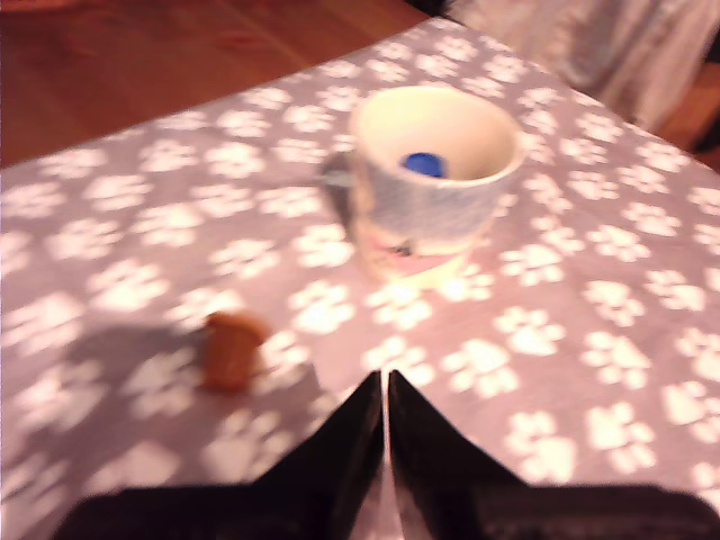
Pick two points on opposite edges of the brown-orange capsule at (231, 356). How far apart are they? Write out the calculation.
Actual size ≈ 3.6 cm
Endpoints: (224, 393), (241, 311)
Size in pixels = √((241 − 224)² + (393 − 311)²) = 84 px
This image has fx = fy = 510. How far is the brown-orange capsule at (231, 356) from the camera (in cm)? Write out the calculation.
Depth = focal length × actual size / size in pixels = 510 × 3.6 / 84 = 21.9 cm
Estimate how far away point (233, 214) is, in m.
0.301
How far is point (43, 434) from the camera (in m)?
0.207
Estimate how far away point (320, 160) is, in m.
0.345
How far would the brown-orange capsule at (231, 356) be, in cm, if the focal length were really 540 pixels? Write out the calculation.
Depth = focal length × actual size / size in pixels = 540 × 3.6 / 84 = 23.1 cm
